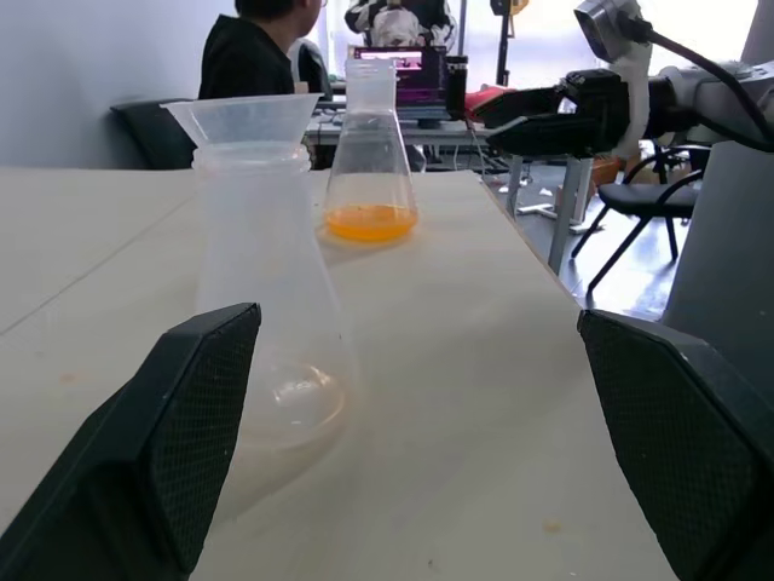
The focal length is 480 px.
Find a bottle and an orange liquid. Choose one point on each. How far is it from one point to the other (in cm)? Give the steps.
Bottle: pixel (369, 200), depth ≈ 43.3 cm
Orange liquid: pixel (353, 223), depth ≈ 45.0 cm
Difference across the image ≈ 2.4 cm
Depth difference = 45.0 - 43.3 = 1.7 cm
Total distance = √(difference across the image² + depth difference²) = √(2.4² + 1.7²) = 2.9 cm
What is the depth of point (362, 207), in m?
0.438
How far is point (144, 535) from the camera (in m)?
0.060
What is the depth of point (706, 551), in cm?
6.4
